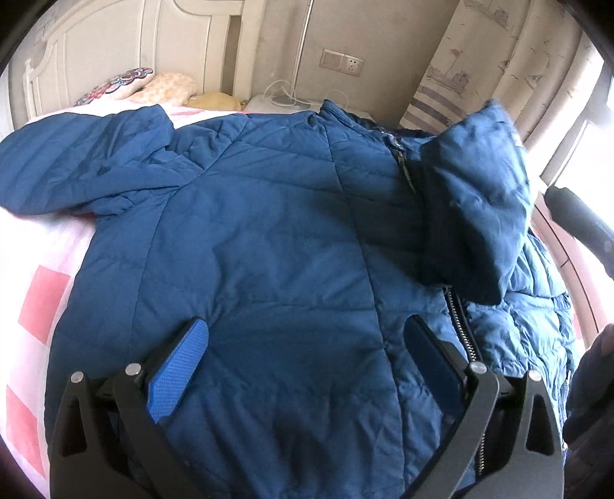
How far from the camera would you say the point at column 399, row 228 is? [cm] No need to be exact. Approx. 17 cm.
From where the camera sits, does the point at column 137, row 118 lie nearer than the point at column 180, row 86? Yes.
Estimate how far the point at column 355, row 191 lies from the point at column 399, row 228 in the physical scene. [cm] No need to be exact. Approx. 5 cm.
Between the point at column 180, row 86 and the point at column 137, row 118, how far is it? [cm] No need to be exact. Approx. 74 cm.
